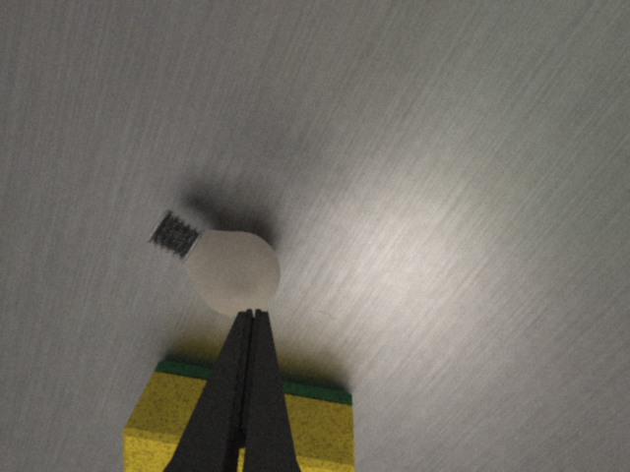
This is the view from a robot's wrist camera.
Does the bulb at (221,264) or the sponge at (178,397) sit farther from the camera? The sponge is the more distant one.
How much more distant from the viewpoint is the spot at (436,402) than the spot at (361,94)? 0.058 meters.
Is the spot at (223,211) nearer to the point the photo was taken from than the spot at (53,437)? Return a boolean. true
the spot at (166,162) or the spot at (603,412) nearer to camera I'd say the spot at (166,162).
